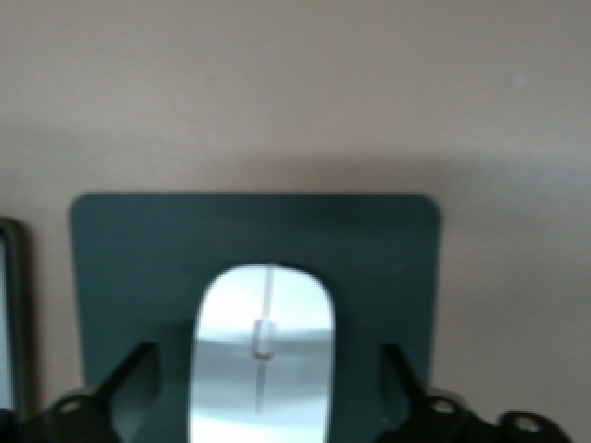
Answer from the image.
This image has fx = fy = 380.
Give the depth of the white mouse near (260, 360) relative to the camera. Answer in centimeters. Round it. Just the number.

16

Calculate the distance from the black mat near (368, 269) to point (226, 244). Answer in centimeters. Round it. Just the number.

6

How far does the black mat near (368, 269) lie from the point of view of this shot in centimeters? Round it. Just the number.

17

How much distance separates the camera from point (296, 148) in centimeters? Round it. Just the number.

16

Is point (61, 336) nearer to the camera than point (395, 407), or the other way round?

point (395, 407)

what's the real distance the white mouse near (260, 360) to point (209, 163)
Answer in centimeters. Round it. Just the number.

9

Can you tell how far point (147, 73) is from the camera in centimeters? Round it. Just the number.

16

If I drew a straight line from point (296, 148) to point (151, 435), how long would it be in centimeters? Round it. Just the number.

15

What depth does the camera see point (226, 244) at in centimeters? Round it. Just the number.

17

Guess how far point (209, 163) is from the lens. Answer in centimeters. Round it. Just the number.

16

